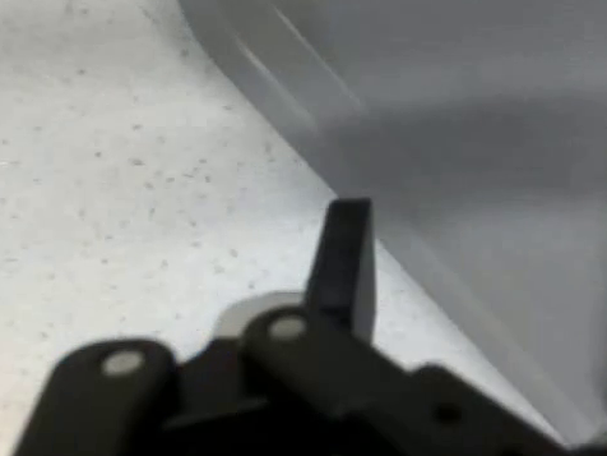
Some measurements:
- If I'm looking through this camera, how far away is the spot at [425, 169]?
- Roughly 30.2 cm.
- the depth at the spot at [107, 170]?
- Roughly 32.7 cm.
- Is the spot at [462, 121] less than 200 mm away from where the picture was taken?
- Nope.
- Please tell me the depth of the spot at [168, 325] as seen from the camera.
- Roughly 36.2 cm.
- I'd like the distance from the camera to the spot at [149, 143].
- Roughly 31.8 cm.
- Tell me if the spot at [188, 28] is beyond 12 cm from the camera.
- Yep.
